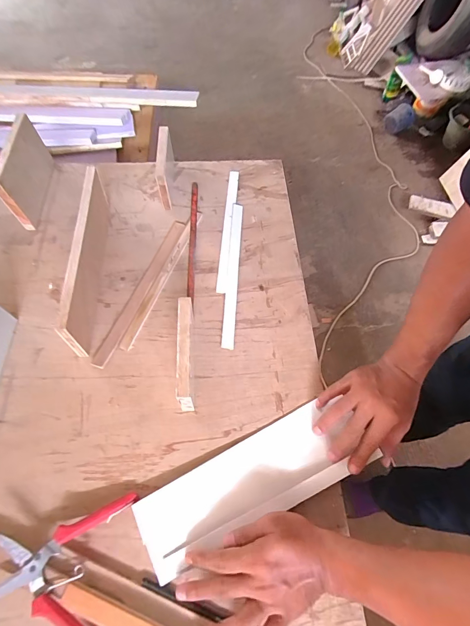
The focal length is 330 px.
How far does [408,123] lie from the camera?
1808 mm

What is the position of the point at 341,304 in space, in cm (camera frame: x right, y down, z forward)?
(45.1, -3.7, 139.9)

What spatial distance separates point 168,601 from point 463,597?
30.1 centimetres

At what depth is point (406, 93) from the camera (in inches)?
71.05

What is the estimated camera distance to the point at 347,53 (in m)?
1.99

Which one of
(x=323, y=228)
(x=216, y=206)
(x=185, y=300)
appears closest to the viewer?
(x=185, y=300)

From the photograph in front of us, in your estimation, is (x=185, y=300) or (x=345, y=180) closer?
(x=185, y=300)

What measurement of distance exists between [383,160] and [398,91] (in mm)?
458

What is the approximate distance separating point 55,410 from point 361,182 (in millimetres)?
1689

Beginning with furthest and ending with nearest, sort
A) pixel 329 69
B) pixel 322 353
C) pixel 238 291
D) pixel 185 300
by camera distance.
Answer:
pixel 329 69
pixel 322 353
pixel 238 291
pixel 185 300

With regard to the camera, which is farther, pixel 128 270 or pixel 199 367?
pixel 128 270

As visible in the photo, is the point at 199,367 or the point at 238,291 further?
the point at 238,291

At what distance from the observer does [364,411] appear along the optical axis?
439 mm

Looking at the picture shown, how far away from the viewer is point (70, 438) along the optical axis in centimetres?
46.4

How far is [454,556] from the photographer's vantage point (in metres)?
0.31

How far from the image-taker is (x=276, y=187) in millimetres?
696

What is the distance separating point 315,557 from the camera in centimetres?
36.1

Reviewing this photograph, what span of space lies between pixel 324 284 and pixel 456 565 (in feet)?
3.91

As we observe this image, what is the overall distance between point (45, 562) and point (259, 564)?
9.70 inches

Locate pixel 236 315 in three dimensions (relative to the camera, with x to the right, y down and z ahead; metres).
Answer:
(0.002, 0.005, 0.564)

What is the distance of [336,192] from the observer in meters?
1.65

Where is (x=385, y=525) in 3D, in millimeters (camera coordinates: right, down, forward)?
(476, 675, 1045)

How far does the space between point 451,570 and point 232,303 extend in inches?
16.62
